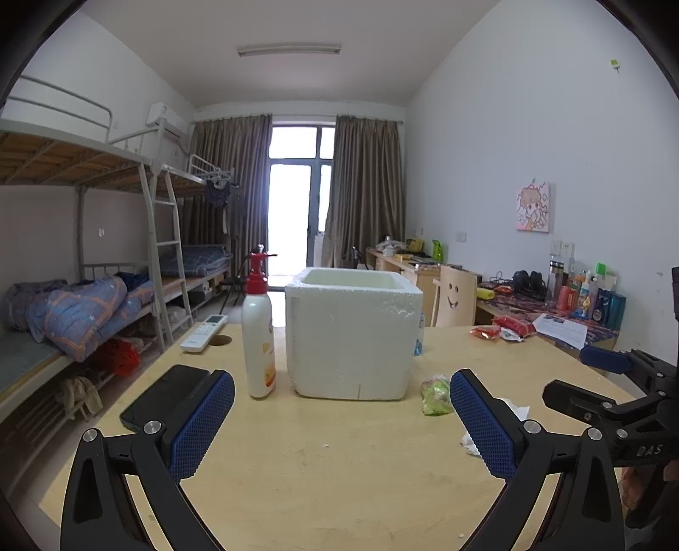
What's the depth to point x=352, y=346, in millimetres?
about 329 mm
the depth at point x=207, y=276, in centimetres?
about 272.4 cm
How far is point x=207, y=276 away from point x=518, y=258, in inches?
about 117.4 in
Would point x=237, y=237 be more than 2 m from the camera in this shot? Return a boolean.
true
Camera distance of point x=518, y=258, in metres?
about 1.381 m
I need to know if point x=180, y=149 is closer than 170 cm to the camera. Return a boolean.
false
